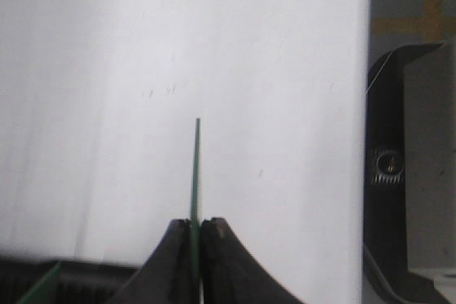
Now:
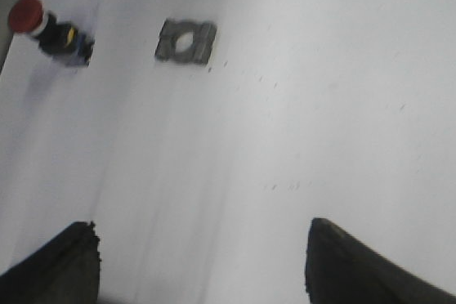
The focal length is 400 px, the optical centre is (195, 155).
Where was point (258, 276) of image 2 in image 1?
[139, 197]
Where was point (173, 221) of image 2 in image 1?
[48, 154]
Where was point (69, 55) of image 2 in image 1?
out of view
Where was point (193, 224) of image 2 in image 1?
[70, 154]
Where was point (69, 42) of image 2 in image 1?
out of view
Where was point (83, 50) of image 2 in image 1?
out of view
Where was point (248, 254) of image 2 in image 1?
[129, 177]
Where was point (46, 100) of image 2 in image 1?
out of view
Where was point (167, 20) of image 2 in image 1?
out of view
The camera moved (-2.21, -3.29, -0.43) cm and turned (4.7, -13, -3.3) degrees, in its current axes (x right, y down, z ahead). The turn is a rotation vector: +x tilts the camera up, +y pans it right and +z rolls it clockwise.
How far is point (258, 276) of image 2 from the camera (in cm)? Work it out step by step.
In image 1: (139, 197)
Lens distortion: small
With the camera's turn undone = (139, 197) rotated by (-4.7, 13, 3.3) degrees = (227, 230)
Shift in y = 230 - 276 = -46 px
Pixels from centre = 230 - 155 = 75 px
Depth = (focal length * move down - pixels from centre * move ahead) / shift = (400 * (-3.29) - 75 * (-0.43)) / (-46) = (-1316 - (-32.25)) / (-46) = -1283.75 / (-46) = 27.9 cm
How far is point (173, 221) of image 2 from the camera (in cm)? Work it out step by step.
In image 1: (48, 154)
Lens distortion: small
With the camera's turn undone = (48, 154) rotated by (-4.7, 13, 3.3) degrees = (144, 181)
Shift in y = 181 - 221 = -40 px
Pixels from centre = 181 - 155 = 26 px
Depth = (focal length * move down - pixels from centre * move ahead) / shift = (400 * (-3.29) - 26 * (-0.43)) / (-40) = (-1316 - (-11.18)) / (-40) = -1304.82 / (-40) = 32.6 cm
